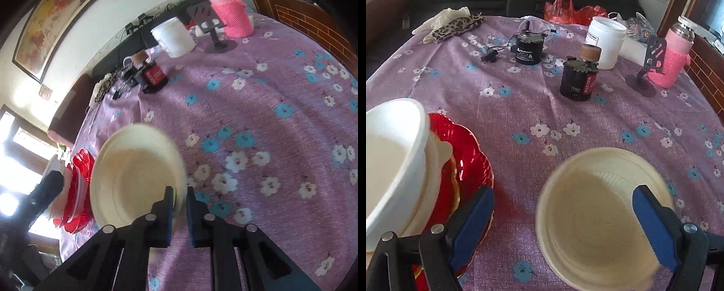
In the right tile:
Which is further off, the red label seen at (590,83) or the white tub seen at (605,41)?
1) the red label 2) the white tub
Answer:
2
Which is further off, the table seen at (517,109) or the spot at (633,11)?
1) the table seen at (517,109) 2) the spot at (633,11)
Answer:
2
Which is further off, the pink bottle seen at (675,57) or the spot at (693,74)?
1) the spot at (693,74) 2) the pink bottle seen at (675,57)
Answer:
1
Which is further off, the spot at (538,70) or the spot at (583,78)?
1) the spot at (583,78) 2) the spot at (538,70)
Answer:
2
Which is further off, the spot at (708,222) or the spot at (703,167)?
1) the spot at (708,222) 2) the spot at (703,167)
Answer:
2
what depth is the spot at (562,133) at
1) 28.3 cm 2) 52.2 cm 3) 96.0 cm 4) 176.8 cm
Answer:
1
